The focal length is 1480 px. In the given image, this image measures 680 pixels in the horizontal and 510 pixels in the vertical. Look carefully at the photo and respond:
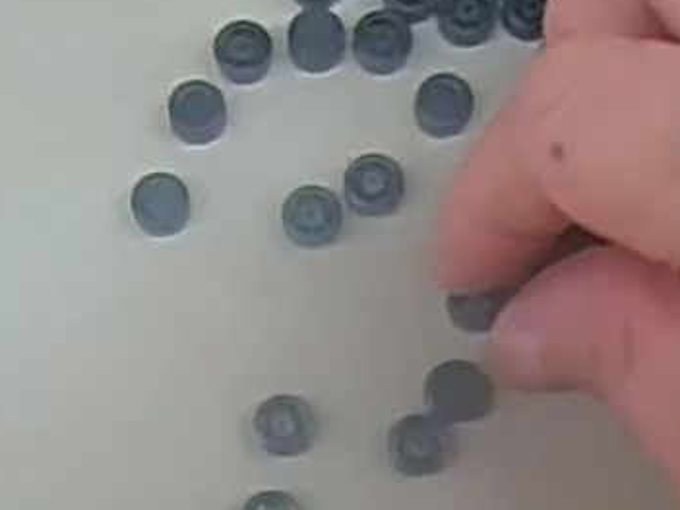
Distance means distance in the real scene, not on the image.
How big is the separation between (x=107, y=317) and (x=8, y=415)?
2.2 centimetres

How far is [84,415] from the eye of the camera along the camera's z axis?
22.4 cm

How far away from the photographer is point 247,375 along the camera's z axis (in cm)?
22.6

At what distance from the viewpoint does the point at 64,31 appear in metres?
0.24

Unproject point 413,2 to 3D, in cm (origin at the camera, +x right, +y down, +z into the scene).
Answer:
(1.1, -3.9, 23.5)

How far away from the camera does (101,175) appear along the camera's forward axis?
0.23 metres

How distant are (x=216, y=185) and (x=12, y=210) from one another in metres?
0.03

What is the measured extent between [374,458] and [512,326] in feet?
0.10

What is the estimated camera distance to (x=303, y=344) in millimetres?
227

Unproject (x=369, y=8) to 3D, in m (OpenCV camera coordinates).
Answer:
(0.004, -0.038, 0.235)

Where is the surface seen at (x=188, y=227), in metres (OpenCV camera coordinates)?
(-0.024, -0.004, 0.231)

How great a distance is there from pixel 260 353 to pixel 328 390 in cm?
1.2

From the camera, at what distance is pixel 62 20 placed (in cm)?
23.9

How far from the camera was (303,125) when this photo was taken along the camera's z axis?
0.768ft

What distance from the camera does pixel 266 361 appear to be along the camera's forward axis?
0.23 metres

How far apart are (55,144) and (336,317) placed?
2.09 inches

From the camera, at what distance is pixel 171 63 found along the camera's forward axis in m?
0.23
